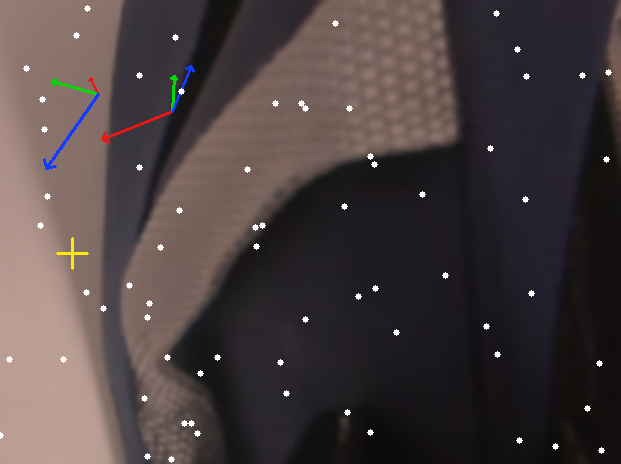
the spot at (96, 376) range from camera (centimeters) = 30
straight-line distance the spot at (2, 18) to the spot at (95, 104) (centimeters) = 3
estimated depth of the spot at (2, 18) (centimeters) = 29
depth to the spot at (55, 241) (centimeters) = 29
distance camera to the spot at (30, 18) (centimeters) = 29
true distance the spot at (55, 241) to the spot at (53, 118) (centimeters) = 4
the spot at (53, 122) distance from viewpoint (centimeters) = 29
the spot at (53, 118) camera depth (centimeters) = 29
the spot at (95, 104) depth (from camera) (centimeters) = 29
